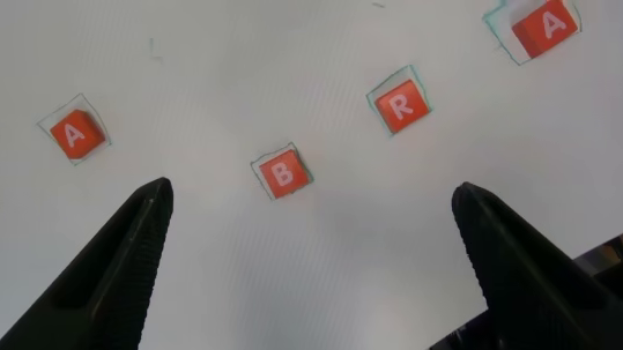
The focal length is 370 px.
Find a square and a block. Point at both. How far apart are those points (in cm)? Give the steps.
Square: pixel (283, 175), depth ~ 29.7 cm
Block: pixel (78, 134), depth ~ 30.5 cm
Offset across the image ~ 17.2 cm
Depth offset = 30.5 - 29.7 = 0.8 cm
Total distance = sqrt(offset across the image**2 + depth offset**2) = sqrt(17.2**2 + 0.8**2) = 17.2 cm
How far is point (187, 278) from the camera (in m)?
0.327
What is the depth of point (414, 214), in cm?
30.7
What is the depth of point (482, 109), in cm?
29.5
